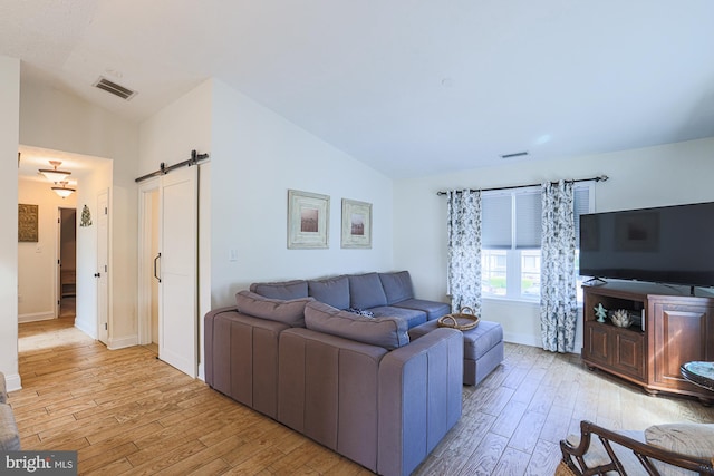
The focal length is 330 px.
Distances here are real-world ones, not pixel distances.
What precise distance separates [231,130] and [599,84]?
3.29 m

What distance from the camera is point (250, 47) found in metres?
2.66

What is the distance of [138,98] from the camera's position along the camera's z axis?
362 centimetres

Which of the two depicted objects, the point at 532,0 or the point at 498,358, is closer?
the point at 532,0

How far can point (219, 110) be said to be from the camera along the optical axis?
315cm

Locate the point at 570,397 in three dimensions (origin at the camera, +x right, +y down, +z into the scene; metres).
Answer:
(1.91, 1.43, 2.94)

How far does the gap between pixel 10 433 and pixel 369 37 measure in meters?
2.95

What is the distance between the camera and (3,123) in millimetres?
2918

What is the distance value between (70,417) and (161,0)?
3.12 meters

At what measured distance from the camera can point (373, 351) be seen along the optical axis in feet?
6.22

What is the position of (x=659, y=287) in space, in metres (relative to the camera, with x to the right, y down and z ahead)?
(3.33, 0.54, 3.60)

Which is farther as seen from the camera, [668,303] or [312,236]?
[312,236]

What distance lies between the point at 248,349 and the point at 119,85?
3025 millimetres

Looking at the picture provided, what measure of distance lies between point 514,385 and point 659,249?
1.91m

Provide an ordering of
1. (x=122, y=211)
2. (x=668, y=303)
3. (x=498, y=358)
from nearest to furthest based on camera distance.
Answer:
(x=668, y=303) < (x=498, y=358) < (x=122, y=211)

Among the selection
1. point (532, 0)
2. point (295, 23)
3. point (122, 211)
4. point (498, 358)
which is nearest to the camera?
point (532, 0)

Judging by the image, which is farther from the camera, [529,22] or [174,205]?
[174,205]

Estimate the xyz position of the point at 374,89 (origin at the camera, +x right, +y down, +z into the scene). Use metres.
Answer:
(0.16, -1.41, 3.12)

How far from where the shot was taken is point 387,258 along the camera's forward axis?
5.68 m

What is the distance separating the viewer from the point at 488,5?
2.09m

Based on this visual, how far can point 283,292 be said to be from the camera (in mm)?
3352

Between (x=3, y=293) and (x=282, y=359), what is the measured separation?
2.75 metres

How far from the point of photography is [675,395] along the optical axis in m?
2.95
